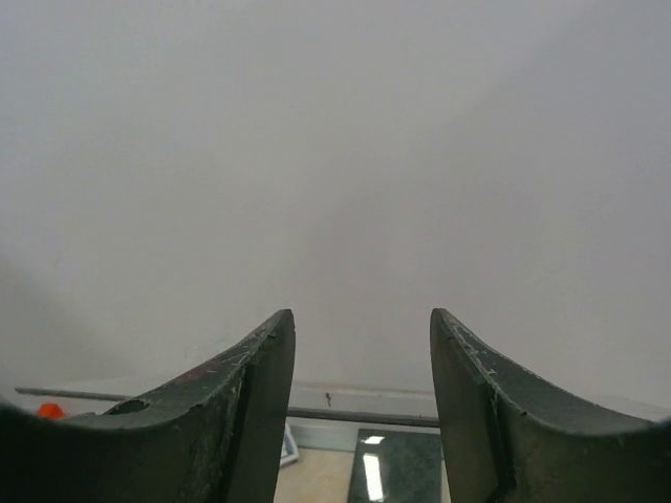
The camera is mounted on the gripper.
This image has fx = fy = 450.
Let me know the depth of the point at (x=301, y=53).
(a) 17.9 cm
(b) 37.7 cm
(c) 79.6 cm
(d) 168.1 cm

(b)

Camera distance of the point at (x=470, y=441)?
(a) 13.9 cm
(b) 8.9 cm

(b)

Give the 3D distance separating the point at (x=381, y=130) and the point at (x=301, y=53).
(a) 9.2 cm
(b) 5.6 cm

(a)

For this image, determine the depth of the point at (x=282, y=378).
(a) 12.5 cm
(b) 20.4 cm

(a)

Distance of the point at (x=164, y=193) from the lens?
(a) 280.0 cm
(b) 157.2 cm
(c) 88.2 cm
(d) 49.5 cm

(d)

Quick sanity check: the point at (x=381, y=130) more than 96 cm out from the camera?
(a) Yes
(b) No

(b)

